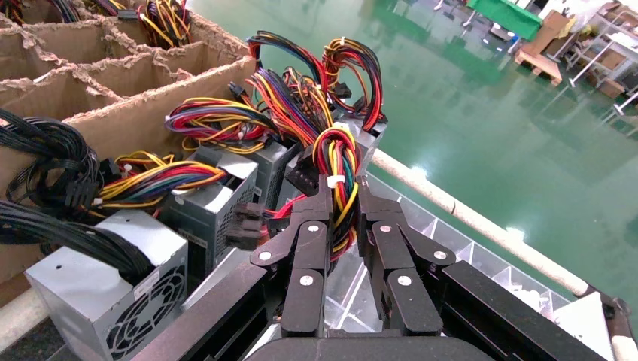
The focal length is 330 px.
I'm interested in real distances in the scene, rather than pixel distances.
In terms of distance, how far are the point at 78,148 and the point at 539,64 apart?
19.998 ft

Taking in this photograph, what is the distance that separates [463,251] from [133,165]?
0.508 meters

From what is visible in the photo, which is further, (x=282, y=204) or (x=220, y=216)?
(x=282, y=204)

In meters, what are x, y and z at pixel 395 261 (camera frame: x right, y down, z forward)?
(0.022, 0.023, 0.097)

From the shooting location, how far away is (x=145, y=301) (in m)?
0.256

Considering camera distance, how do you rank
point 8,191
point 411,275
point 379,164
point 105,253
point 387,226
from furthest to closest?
point 379,164 > point 8,191 > point 105,253 > point 387,226 > point 411,275

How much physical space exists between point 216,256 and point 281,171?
12.4 cm

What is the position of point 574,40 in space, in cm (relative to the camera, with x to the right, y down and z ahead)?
(412.9, -234.9, 530.3)

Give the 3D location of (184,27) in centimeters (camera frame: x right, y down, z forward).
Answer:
(-19.3, -22.1, 46.1)

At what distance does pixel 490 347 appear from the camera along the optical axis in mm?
84

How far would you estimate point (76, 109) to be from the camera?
1.185 feet

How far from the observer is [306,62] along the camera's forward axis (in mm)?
433

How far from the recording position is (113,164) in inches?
11.25

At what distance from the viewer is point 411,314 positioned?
0.255 ft

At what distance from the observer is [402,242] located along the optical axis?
10.8 centimetres

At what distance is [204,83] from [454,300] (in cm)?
37.1

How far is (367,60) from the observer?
1.415ft

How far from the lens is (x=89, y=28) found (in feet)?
1.347

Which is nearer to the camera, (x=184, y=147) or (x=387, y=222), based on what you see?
(x=387, y=222)

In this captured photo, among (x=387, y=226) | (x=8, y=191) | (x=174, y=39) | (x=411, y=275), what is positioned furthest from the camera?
(x=174, y=39)

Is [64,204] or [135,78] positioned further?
[135,78]

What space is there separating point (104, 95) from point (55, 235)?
0.670 ft

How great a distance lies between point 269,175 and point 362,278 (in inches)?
8.52
